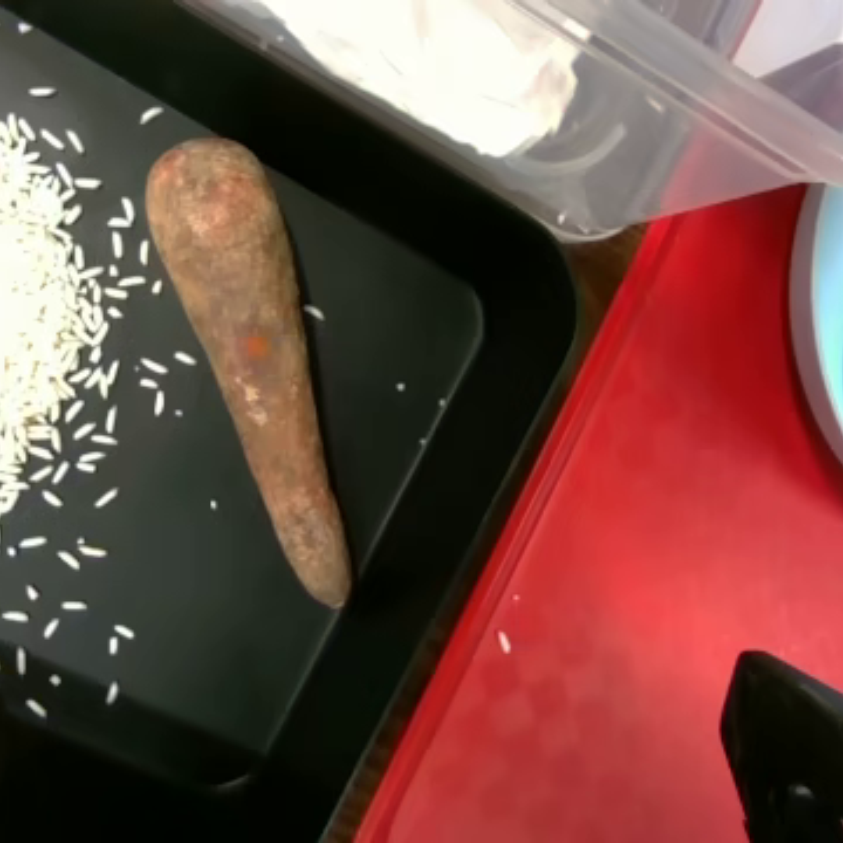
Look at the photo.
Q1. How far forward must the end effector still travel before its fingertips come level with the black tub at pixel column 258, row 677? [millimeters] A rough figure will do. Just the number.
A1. 91

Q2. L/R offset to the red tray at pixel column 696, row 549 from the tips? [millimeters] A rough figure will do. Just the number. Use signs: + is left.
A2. -108

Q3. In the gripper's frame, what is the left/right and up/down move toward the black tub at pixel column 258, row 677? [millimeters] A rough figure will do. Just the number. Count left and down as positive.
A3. [28, 88]

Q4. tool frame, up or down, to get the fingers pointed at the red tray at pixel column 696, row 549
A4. down

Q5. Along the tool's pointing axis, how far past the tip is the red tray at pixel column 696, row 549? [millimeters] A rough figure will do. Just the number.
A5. 129

